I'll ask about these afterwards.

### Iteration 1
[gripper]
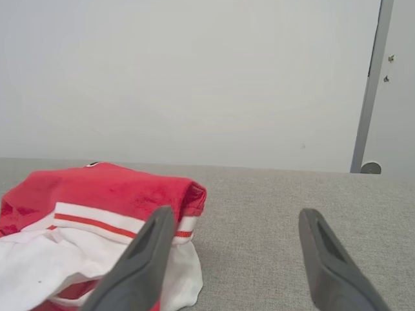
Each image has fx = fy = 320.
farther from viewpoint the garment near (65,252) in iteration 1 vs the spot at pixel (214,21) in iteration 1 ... the spot at pixel (214,21) in iteration 1

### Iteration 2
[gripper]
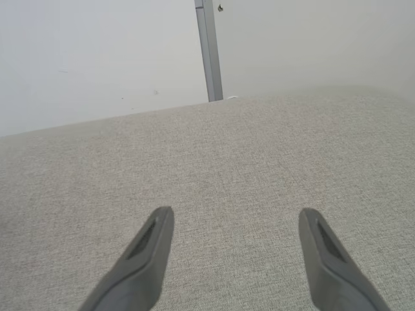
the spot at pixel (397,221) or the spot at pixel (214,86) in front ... the spot at pixel (397,221)
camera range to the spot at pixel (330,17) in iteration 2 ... 64.9 centimetres
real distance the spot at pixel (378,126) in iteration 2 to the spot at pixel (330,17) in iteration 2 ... 41.7 centimetres

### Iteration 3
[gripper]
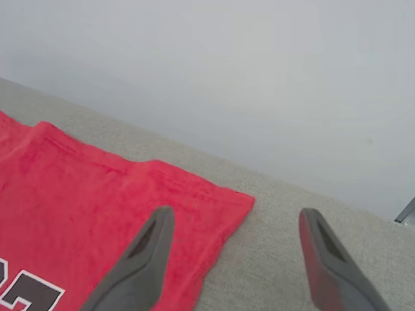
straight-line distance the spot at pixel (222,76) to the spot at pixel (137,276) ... 42.8 centimetres
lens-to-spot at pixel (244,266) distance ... 26.7 centimetres
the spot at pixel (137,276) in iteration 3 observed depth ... 7.8 centimetres
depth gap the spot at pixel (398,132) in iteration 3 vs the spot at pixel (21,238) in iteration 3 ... 12.6 centimetres
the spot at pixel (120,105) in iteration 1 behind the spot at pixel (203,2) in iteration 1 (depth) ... 11.6 centimetres
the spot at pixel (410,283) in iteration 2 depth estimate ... 17.5 centimetres
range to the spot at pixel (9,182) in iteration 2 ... 30.2 centimetres
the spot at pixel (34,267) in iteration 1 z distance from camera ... 18.7 centimetres
